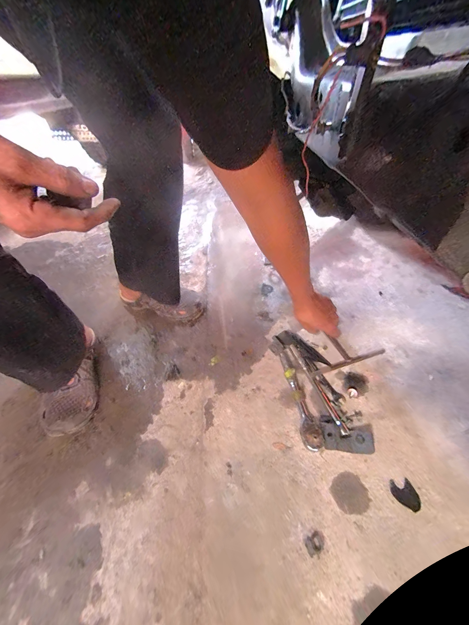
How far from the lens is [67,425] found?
434mm

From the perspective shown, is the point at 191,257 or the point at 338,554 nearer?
the point at 338,554

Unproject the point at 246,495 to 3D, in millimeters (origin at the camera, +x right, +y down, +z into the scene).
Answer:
(18, 288, 373)

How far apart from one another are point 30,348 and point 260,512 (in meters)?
0.464

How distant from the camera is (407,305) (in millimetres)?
619

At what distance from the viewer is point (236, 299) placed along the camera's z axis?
67.6 centimetres

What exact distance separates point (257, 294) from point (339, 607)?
1.898 ft

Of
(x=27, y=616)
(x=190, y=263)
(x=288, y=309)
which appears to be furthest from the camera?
(x=190, y=263)

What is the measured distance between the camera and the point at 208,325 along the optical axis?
0.616 meters

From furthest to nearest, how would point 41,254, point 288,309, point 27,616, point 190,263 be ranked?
point 41,254 → point 190,263 → point 288,309 → point 27,616

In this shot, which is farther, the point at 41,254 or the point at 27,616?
the point at 41,254

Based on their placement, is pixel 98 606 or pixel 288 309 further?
pixel 288 309

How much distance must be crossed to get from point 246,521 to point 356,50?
1.673 feet

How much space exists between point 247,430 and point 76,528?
0.976 feet

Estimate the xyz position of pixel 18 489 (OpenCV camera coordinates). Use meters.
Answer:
(-0.369, 0.303, 0.406)

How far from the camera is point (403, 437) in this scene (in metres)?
0.413

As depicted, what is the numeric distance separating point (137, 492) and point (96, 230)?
1.022 meters

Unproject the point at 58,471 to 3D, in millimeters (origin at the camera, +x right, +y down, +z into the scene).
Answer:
(-310, 280, 419)

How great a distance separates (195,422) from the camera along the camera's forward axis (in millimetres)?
458

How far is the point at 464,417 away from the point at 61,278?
1.137 metres

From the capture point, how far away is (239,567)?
32.0cm

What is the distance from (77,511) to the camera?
37.7 centimetres

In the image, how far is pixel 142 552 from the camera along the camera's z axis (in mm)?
341
